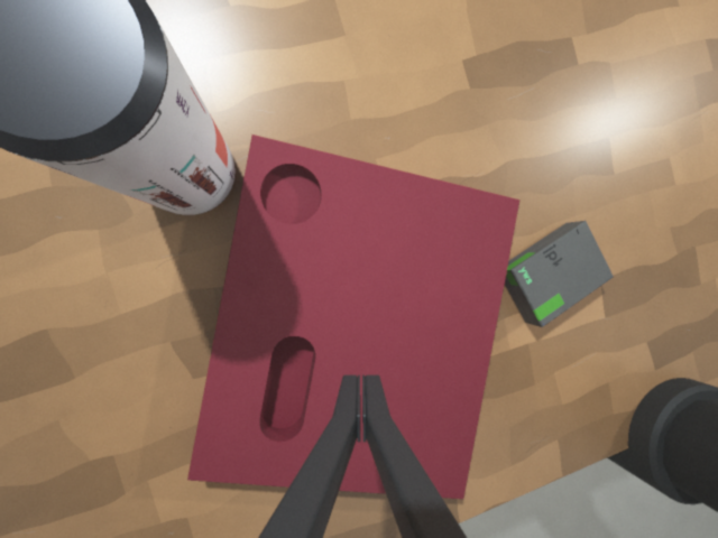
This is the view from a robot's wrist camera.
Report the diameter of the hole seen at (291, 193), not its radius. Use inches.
1.3
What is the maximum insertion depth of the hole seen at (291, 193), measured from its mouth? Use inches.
0.3
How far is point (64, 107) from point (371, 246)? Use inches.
6.0
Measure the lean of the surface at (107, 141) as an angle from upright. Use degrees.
45
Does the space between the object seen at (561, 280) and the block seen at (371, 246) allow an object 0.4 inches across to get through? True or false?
false
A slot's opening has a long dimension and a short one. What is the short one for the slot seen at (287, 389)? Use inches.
1.0
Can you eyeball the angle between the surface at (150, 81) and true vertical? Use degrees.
45
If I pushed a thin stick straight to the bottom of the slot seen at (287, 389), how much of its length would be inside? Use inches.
0.7
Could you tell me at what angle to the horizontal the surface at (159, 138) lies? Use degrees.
90
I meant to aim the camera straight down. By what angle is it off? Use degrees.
11
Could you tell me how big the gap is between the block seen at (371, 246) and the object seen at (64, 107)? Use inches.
0.3
